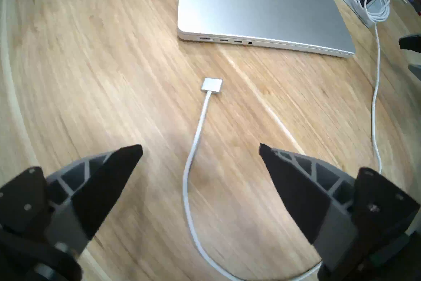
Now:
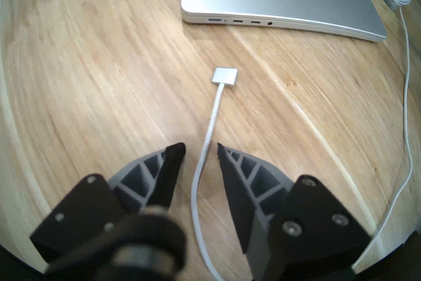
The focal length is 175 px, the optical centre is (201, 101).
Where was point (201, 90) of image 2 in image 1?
[193, 96]
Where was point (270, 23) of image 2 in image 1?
[250, 43]
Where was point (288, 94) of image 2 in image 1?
[264, 101]
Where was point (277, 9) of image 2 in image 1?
[258, 30]
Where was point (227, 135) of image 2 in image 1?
[213, 134]
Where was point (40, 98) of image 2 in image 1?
[49, 98]
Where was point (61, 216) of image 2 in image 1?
on the gripper
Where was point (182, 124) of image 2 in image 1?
[176, 124]
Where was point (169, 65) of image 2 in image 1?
[166, 74]
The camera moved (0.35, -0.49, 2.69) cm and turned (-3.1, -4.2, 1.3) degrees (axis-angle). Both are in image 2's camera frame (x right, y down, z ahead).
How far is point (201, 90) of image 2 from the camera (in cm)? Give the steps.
Same point in image 1: (193, 96)
Lens distortion: small
Corrected for the turn = (193, 96) rotated by (3.1, 4.2, -1.3) degrees = (206, 87)
Disparity in x = 206 − 201 = 5 px, too small to triangulate
Depth by eye ≈ 13.1 cm
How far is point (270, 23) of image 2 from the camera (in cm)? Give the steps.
Same point in image 1: (250, 43)
Lens distortion: small
Corrected for the turn = (250, 43) rotated by (3.1, 4.2, -1.3) degrees = (264, 29)
Disparity in x = 264 − 270 = -6 px, too small to triangulate
Depth by eye ≈ 14.1 cm
